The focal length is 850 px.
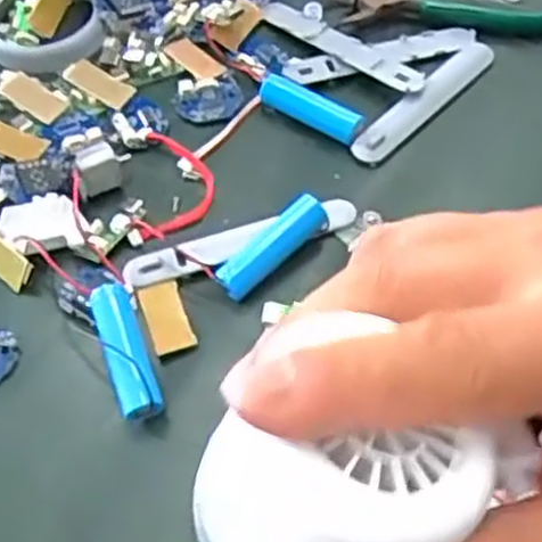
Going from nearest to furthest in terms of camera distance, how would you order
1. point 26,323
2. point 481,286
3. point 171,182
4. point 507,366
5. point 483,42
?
1. point 507,366
2. point 481,286
3. point 26,323
4. point 171,182
5. point 483,42

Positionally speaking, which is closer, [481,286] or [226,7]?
[481,286]

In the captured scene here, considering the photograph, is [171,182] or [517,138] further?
[517,138]

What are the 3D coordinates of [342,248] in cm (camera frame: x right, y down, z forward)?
(2.9, -0.9, 34.1)

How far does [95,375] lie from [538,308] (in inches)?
6.86

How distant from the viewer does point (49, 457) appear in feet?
0.963

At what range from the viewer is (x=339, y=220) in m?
0.346

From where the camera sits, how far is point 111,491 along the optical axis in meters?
0.287

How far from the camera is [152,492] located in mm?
287

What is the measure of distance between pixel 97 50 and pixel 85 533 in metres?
0.224

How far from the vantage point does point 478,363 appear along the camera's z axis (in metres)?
0.175

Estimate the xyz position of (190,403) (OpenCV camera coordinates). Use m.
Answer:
(-0.029, 0.047, 0.303)

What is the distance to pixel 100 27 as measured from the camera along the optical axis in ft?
1.293

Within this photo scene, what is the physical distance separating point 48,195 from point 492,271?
202mm

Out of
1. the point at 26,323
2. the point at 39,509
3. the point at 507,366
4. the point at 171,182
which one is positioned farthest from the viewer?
the point at 171,182

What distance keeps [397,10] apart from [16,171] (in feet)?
0.645

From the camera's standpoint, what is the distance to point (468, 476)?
18.3 centimetres

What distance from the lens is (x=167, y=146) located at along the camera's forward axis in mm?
366

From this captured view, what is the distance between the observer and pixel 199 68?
39.1 cm

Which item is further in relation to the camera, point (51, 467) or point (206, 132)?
point (206, 132)

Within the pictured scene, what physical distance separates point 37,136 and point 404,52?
0.567 ft

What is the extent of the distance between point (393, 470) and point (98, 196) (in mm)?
211

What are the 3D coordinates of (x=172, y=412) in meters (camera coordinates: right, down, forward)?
(-0.035, 0.050, 0.303)
